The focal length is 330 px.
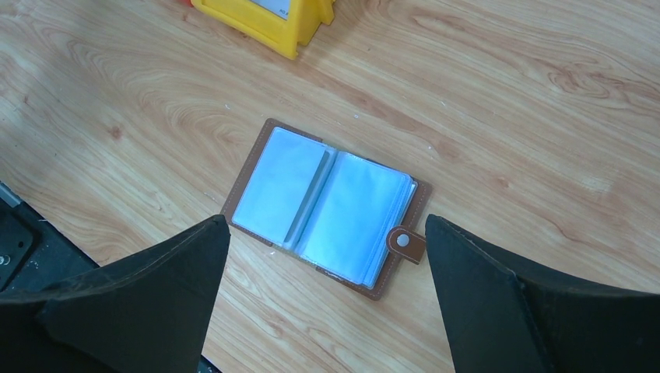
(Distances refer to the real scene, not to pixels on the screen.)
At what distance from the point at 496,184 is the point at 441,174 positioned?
0.140ft

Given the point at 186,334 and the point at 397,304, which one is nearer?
the point at 186,334

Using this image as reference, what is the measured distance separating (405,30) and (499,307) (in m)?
0.28

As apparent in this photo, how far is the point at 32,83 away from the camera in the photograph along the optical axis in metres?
0.38

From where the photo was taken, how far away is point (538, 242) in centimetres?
25.4

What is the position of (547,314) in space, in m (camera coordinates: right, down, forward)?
(0.044, 0.026, 0.065)

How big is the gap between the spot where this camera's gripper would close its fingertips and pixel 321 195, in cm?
13.2

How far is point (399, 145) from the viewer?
0.938ft

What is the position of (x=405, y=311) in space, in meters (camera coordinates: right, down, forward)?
(0.062, 0.101, 0.264)

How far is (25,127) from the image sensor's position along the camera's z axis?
14.52 inches

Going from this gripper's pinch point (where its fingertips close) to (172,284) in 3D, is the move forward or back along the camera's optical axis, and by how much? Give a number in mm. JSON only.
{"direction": "back", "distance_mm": 52}

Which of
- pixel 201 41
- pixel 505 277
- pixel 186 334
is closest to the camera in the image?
pixel 505 277

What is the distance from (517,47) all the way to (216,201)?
297 mm

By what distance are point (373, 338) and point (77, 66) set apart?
1.373ft

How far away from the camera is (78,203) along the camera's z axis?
34.0 centimetres

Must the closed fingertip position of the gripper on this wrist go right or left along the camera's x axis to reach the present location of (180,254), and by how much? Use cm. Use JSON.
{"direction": "left", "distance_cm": 3.9}

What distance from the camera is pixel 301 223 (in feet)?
0.92

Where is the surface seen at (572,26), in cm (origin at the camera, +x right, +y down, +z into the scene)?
(20.4, -13.1, 27.4)

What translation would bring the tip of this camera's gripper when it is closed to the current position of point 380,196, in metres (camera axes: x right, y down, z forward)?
(0.050, -0.009, 0.120)

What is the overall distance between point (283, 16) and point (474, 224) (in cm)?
24.7

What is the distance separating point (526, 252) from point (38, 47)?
0.55m

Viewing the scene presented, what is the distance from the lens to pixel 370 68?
30.2 cm

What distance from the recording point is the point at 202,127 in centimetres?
32.6

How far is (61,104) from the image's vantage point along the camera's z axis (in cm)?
36.4

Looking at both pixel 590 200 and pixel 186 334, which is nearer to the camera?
pixel 186 334

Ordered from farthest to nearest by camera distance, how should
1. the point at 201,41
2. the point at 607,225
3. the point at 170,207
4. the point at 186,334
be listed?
the point at 201,41
the point at 170,207
the point at 607,225
the point at 186,334

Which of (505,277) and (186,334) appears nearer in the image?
(505,277)
